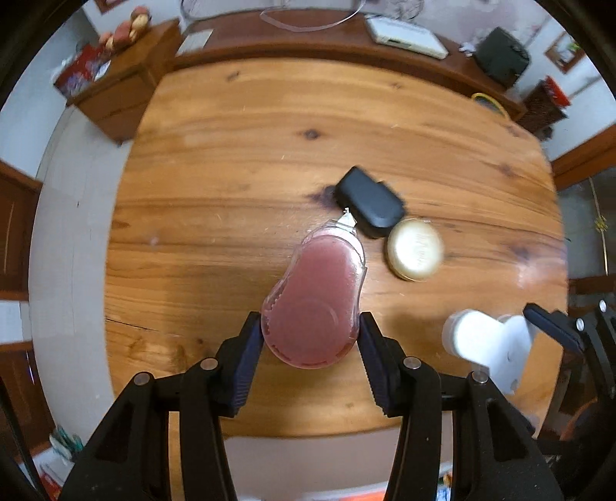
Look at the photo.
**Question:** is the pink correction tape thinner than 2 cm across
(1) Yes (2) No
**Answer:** 2

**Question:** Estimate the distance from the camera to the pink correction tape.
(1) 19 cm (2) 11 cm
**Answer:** 2

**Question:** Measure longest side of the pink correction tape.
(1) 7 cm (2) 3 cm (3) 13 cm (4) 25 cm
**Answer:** 1

